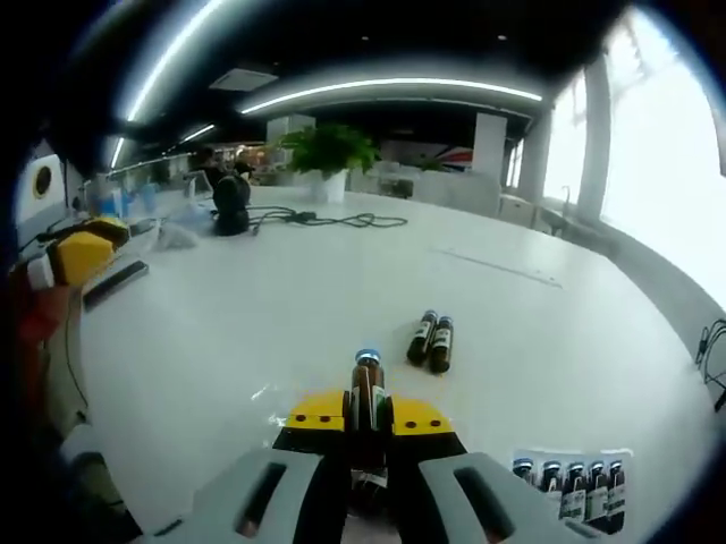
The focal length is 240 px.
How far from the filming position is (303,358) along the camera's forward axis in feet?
0.648

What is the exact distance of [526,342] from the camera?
22.7 cm

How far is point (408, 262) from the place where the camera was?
1.335ft

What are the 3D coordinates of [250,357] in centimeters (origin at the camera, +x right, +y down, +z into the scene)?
(-11.3, 7.3, 18.9)

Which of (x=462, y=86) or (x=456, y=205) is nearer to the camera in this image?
(x=456, y=205)

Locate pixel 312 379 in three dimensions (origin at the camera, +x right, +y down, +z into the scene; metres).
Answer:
(-0.050, 0.083, 0.178)

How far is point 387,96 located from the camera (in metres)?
3.849

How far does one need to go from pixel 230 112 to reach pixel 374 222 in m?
6.222

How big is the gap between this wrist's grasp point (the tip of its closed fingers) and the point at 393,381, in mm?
63

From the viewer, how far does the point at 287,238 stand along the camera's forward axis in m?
0.477

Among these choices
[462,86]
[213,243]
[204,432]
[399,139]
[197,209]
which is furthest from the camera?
[399,139]

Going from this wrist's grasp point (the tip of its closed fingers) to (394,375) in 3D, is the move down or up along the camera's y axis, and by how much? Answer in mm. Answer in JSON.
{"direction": "down", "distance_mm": 27}

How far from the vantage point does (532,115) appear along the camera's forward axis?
313.5 cm

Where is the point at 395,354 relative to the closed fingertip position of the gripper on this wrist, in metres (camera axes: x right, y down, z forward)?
(0.008, 0.015, 0.084)

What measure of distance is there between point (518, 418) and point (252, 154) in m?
5.880

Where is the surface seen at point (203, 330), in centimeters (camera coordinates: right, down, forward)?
(-18.6, 5.7, 20.8)

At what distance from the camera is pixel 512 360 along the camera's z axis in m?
0.203

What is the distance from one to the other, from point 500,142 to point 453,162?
4.025 feet

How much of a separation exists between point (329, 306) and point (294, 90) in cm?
526.2

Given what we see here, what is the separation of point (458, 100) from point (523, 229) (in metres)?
4.400

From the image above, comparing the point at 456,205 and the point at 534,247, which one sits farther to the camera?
the point at 456,205

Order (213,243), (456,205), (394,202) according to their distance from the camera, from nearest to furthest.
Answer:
(213,243), (394,202), (456,205)

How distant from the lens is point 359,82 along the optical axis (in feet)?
10.900

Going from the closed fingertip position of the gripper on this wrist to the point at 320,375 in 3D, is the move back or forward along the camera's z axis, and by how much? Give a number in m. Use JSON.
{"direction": "forward", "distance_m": 0.055}

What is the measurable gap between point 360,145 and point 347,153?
2.29 inches

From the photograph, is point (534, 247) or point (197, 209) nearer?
point (197, 209)

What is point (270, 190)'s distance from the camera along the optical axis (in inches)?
46.63
